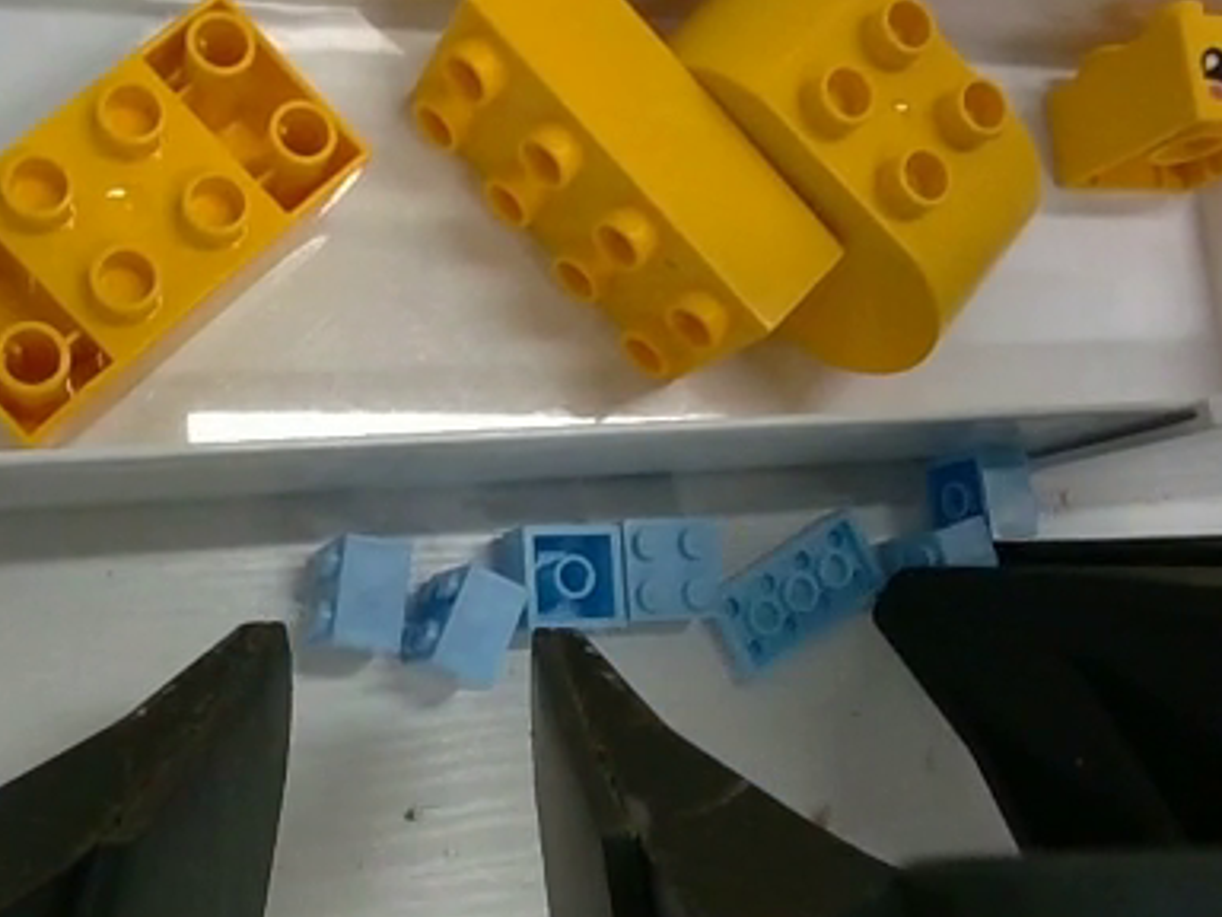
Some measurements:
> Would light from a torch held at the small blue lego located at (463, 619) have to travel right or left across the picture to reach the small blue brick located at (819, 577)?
right
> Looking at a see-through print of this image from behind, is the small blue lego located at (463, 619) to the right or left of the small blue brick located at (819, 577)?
right
